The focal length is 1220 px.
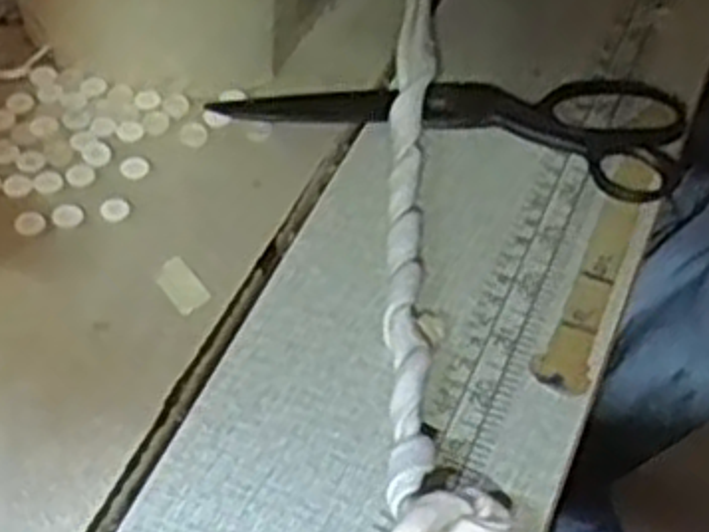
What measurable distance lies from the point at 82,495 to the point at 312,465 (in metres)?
0.067

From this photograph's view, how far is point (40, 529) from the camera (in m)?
0.338

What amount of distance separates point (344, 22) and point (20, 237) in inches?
6.54

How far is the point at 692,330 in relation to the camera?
1.917 feet

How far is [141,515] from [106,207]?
0.125m

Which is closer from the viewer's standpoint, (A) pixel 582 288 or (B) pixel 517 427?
(B) pixel 517 427

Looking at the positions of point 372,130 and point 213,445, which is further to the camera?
point 372,130

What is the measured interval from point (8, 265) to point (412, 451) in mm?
153

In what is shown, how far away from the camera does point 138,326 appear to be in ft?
1.282

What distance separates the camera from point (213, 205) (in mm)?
431

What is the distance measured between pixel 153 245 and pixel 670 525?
0.965 feet

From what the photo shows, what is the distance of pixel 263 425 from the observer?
0.366 m

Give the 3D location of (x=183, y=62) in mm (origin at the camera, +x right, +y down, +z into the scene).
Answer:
(-63, -74, 459)

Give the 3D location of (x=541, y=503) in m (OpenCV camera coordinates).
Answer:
(0.055, 0.070, 0.353)

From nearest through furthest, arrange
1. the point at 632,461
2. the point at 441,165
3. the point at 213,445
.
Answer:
the point at 213,445 < the point at 441,165 < the point at 632,461

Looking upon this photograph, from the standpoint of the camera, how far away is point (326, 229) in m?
0.425

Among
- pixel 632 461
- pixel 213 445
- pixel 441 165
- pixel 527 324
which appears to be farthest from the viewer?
pixel 632 461

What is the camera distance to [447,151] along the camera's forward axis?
452 millimetres

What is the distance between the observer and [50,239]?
41.4cm

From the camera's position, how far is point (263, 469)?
13.97 inches

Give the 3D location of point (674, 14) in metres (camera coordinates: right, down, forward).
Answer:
(0.132, -0.103, 0.522)

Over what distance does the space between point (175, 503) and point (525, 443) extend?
0.107m
